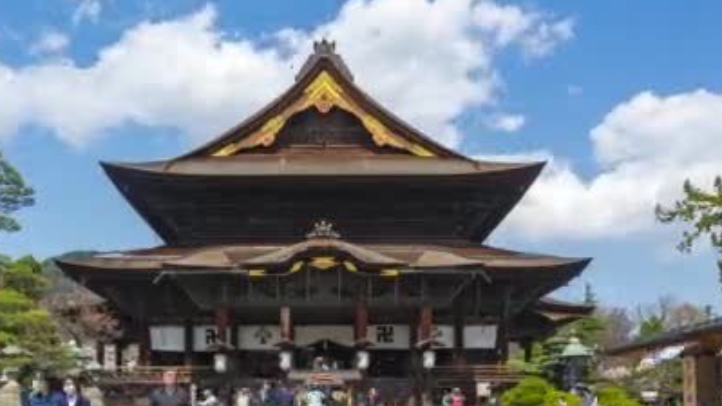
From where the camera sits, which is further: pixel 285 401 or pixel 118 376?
pixel 118 376

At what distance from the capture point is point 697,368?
29.1 m

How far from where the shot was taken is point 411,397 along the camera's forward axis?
4708cm

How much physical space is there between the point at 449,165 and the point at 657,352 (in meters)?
25.8

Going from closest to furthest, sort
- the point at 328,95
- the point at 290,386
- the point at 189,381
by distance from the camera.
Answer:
1. the point at 290,386
2. the point at 189,381
3. the point at 328,95

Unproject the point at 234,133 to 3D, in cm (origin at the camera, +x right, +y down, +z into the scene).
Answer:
(-627, -345, 5562)

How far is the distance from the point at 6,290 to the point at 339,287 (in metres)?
15.4

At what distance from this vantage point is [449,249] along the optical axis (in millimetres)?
53732

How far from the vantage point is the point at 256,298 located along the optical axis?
4927cm

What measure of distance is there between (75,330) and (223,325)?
9999 millimetres

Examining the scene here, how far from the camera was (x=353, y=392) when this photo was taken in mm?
43582

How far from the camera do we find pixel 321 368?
34010mm

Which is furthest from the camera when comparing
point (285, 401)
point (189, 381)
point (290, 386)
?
point (189, 381)

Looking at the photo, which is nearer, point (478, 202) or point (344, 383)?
point (344, 383)

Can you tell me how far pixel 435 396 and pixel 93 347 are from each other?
2306cm

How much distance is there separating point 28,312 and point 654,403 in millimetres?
31139

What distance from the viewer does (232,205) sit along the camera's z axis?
181 feet

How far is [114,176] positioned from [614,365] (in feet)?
126

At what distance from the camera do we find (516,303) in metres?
54.0

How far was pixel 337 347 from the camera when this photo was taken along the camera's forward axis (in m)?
53.0

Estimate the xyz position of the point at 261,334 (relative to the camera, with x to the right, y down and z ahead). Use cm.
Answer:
(-462, 608, 5197)

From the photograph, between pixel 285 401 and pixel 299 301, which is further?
pixel 299 301

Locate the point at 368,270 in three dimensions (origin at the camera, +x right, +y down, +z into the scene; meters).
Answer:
(0.30, 2.85, 47.32)
